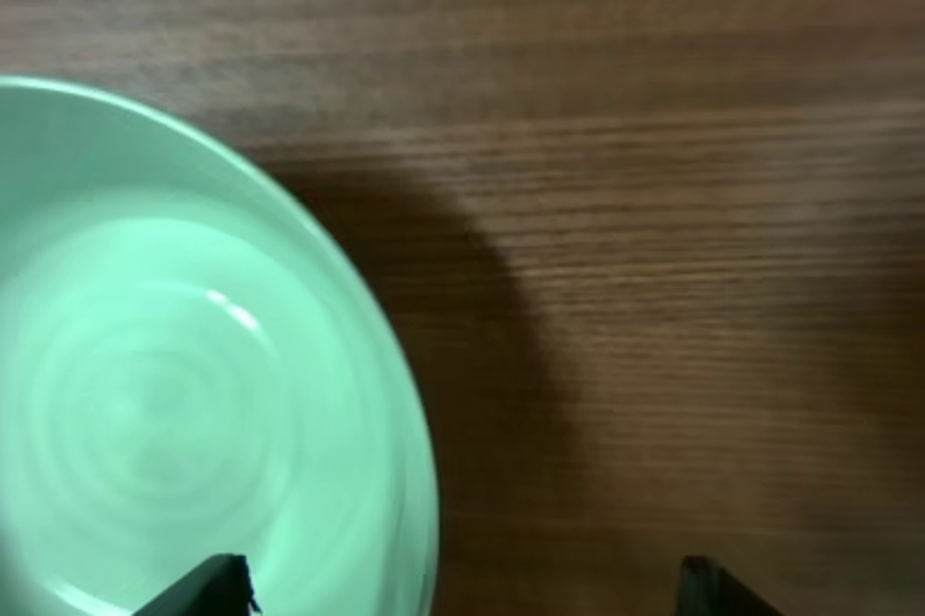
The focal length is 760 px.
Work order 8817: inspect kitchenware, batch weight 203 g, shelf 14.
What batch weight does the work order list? The work order lists a batch weight of 203 g.
Is the mint green bowl at (x=70, y=394) on the left or right of the gripper as seen in the photo? left
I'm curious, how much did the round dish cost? Can't tell from the photo.
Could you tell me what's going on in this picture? A round, pale green bowl sits partly in view on a brown wood-grained surface, with the dark tips of a gripper at the bottom edge.
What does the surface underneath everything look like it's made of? Wood, or a wood-look laminate.
